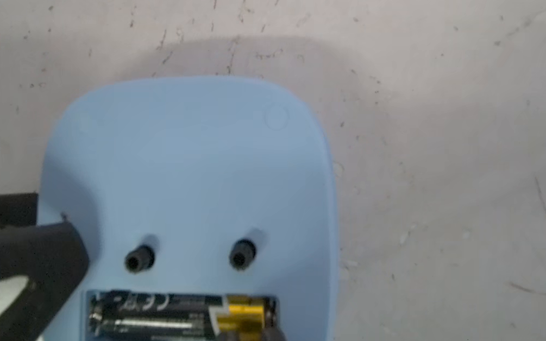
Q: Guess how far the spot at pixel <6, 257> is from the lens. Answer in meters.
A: ~0.082 m
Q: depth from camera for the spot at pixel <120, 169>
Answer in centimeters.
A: ~10.5 cm
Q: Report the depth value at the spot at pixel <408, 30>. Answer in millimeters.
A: ~138 mm
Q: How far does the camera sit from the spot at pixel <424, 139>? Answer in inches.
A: ~5.4 in
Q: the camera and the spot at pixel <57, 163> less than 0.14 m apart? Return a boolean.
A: true
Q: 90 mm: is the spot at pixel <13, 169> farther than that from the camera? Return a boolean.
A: true
